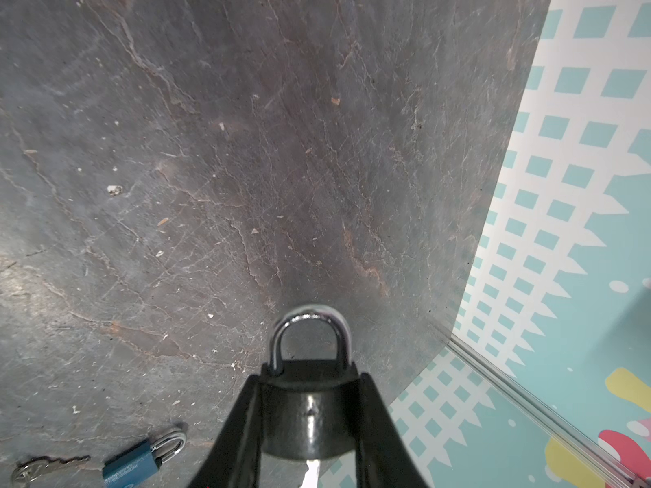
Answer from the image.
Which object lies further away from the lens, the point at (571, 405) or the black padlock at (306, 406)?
the point at (571, 405)
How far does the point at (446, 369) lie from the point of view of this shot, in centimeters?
81 cm
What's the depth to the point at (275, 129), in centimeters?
18 cm
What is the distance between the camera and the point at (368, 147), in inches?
10 in
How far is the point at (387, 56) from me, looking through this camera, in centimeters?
22 cm
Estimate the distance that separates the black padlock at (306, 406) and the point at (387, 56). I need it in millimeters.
237 mm
